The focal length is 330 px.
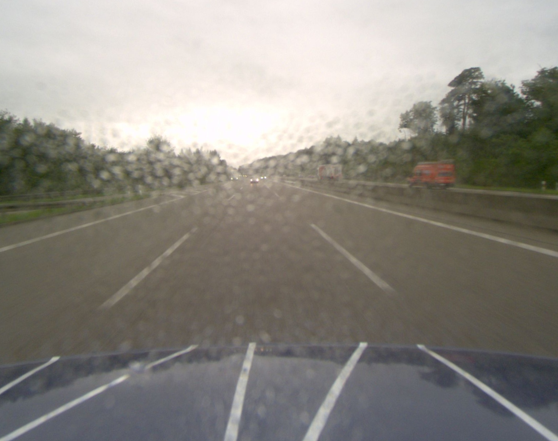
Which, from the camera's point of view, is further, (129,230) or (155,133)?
(155,133)

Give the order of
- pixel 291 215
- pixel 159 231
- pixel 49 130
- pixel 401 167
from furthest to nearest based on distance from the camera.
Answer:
1. pixel 401 167
2. pixel 49 130
3. pixel 291 215
4. pixel 159 231

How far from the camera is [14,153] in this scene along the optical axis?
128ft

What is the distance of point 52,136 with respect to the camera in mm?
43925

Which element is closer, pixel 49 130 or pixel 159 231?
pixel 159 231

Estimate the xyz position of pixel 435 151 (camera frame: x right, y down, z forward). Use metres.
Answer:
(32.56, -14.72, 70.77)

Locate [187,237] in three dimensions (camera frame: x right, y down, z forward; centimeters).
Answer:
(-257, 46, 905)

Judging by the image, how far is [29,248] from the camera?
7.90 metres

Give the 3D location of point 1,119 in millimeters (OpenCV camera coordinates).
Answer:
(-39257, -14056, 41850)

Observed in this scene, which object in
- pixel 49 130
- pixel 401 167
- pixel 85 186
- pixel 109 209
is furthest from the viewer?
pixel 401 167

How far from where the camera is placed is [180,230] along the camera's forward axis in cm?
1028

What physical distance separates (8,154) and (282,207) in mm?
41662

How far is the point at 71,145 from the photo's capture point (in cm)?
4893

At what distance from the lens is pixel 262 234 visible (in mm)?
9479

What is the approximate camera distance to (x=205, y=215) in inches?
557

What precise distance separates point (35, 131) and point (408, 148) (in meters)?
76.1

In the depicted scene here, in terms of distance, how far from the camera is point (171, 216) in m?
13.8

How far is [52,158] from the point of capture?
143ft

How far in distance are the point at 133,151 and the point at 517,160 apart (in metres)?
69.0

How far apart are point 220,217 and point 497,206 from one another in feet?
31.1

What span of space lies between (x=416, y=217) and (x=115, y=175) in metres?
42.2

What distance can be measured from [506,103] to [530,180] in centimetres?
3346

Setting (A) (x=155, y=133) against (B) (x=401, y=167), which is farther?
(B) (x=401, y=167)
